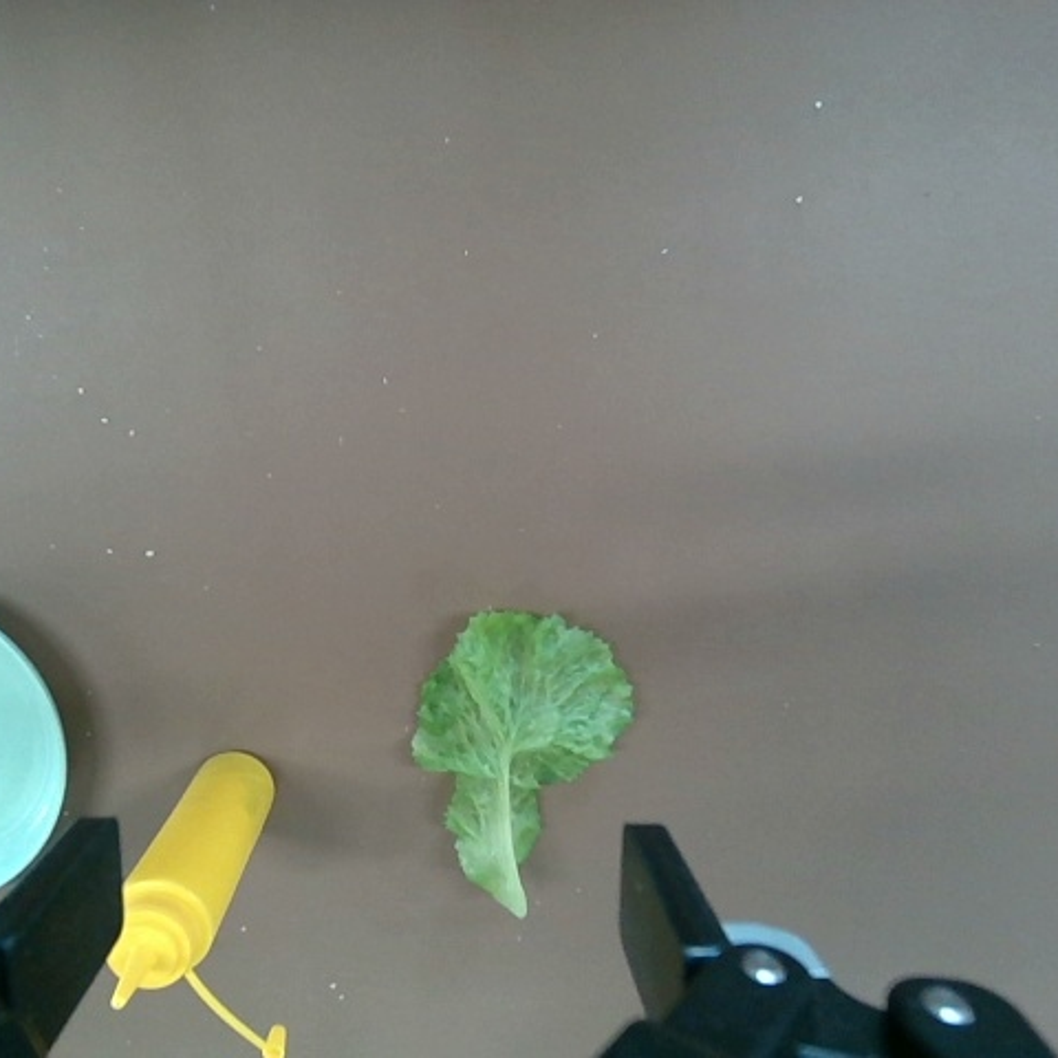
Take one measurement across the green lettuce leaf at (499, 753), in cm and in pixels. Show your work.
True span ≈ 13.9 cm
Edge pixels: (455, 835), (570, 624)
Span in the image = √((570 - 455)² + (835 - 624)²) = 240 px
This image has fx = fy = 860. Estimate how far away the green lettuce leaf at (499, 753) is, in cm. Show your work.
Depth = focal length · true span / span in the image = 860 · 13.9 / 240 = 49.8 cm
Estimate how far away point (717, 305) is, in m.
0.443
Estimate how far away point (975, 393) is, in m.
0.448
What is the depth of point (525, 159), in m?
0.431
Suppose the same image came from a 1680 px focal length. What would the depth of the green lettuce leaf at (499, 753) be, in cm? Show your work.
Depth = focal length · true span / span in the image = 1680 · 13.9 / 240 = 97.3 cm
